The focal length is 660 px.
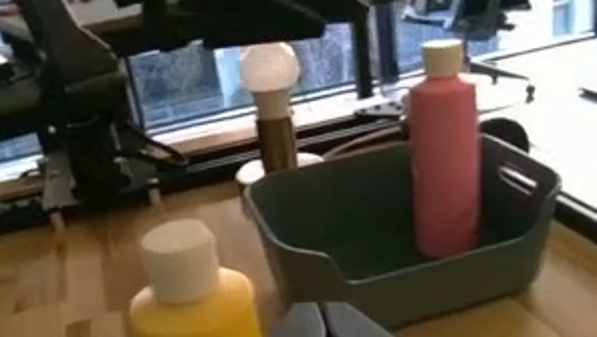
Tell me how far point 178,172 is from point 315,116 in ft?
0.70

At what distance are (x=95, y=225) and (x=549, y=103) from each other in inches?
122.45

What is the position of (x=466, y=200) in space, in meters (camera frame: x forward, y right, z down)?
(0.502, 0.127, 0.025)

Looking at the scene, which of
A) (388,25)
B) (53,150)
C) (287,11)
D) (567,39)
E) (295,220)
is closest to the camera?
(287,11)

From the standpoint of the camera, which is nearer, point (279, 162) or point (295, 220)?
point (295, 220)

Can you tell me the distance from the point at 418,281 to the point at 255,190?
5.75 inches

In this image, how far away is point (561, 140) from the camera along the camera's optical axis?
9.611 ft

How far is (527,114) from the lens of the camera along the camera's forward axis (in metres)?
3.29

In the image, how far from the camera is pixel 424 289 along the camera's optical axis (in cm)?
42.8

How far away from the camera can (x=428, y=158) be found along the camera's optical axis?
0.49 metres

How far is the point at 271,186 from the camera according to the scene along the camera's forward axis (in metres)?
0.51

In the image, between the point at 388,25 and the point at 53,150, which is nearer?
the point at 53,150

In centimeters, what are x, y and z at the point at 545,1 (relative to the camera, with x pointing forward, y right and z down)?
(382.6, 139.4, -94.2)

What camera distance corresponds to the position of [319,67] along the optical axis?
138.45 inches

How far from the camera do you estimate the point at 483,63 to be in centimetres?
380.0

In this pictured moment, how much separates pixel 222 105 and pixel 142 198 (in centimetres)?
284.3

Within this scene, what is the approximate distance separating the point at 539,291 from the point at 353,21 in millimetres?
230

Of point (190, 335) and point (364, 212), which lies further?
point (364, 212)

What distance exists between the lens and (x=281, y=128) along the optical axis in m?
0.67

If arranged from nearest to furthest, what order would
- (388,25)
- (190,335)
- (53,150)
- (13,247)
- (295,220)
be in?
1. (190,335)
2. (295,220)
3. (13,247)
4. (53,150)
5. (388,25)

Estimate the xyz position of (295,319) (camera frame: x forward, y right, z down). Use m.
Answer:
(0.095, -0.001, 0.022)

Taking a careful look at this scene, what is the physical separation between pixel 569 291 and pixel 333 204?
185 millimetres

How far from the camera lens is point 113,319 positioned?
1.619 ft
